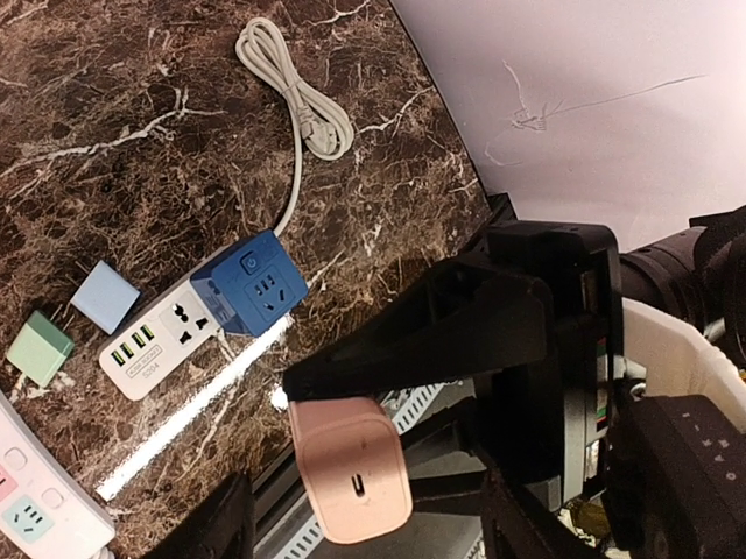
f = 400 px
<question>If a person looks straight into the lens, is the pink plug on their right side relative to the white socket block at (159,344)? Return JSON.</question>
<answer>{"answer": "no"}</answer>
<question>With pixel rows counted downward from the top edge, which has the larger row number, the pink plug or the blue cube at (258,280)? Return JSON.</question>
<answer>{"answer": "the pink plug"}</answer>
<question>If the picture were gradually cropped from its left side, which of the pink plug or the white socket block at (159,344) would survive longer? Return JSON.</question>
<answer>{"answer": "the pink plug"}</answer>
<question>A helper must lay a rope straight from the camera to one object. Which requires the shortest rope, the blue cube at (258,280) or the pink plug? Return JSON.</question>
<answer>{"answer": "the pink plug"}</answer>
